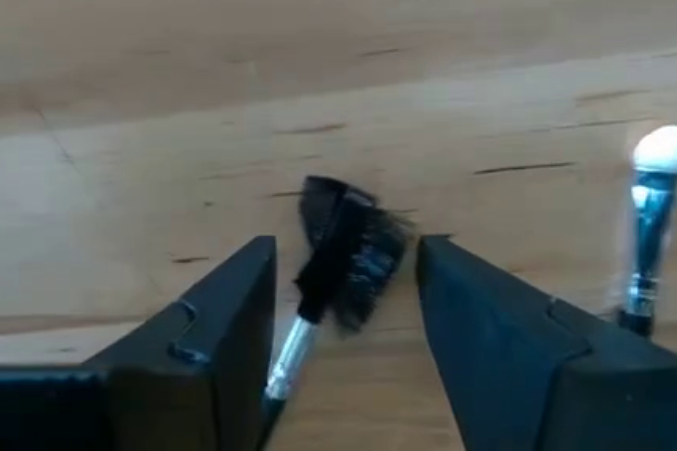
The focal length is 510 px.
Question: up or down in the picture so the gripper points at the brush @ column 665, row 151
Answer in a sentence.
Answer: In image space, the end effector points at the brush @ column 665, row 151 after moving up.

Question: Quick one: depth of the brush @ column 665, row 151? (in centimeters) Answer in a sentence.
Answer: The depth of the brush @ column 665, row 151 is 10.1 cm.

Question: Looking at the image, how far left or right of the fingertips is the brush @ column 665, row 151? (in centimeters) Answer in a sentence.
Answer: Relative to the jaws, the side-to-side position of the brush @ column 665, row 151 is 6.0 cm to the right.

